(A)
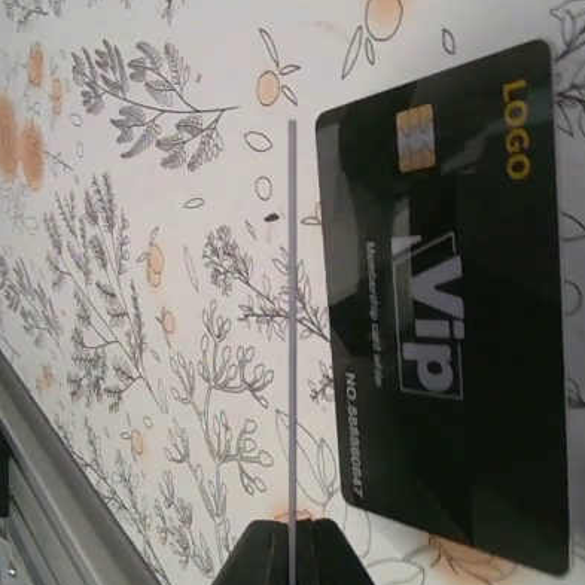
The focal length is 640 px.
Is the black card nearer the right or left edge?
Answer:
right
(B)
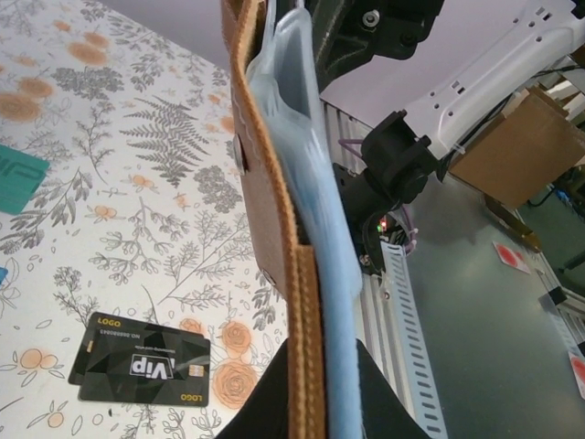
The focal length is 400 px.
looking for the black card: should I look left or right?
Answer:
left
